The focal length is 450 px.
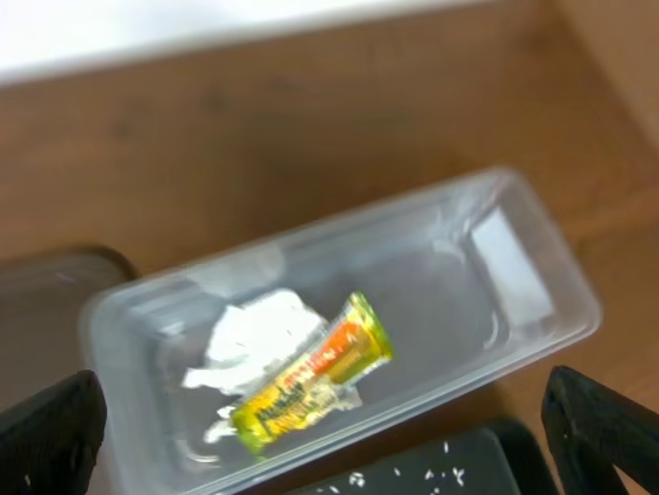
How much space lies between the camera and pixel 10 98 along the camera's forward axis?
0.426 meters

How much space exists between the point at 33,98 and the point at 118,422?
34.6 cm

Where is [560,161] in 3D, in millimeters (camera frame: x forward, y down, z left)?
(469, -89, -240)

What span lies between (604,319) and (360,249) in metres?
0.235

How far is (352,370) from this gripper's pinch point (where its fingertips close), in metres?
0.242

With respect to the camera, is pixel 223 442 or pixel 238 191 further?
pixel 238 191

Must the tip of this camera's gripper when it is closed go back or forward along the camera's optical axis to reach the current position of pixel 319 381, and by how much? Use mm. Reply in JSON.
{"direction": "forward", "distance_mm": 233}

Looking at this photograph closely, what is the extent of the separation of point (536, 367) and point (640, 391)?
0.308ft

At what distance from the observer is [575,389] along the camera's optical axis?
83 mm

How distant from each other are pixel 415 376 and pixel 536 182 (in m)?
0.236

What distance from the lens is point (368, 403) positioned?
14.05 inches

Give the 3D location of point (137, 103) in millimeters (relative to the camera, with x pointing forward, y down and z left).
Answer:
(439, -144, 193)

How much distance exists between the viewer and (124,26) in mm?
431

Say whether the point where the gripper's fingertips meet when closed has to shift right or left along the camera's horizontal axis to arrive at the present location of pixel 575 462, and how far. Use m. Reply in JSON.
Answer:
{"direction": "right", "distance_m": 0.048}

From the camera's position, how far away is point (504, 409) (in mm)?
369

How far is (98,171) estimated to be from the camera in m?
0.407

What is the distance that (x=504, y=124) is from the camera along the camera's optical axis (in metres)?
0.478

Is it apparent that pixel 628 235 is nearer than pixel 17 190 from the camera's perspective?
No

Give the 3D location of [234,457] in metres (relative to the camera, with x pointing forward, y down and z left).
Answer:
(0.323, 0.153, 0.070)

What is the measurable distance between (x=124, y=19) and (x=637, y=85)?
546 millimetres

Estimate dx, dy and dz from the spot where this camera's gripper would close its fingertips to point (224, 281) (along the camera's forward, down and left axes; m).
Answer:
(0.231, -0.010, 0.074)

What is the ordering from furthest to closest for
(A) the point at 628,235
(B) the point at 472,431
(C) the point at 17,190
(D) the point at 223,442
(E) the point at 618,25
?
(E) the point at 618,25 > (A) the point at 628,235 > (C) the point at 17,190 > (B) the point at 472,431 > (D) the point at 223,442

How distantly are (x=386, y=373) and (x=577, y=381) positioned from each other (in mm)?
295

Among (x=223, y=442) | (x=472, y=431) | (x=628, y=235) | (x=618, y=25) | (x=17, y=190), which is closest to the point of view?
(x=223, y=442)

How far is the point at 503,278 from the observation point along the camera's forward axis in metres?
0.377

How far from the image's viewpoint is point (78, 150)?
16.24 inches
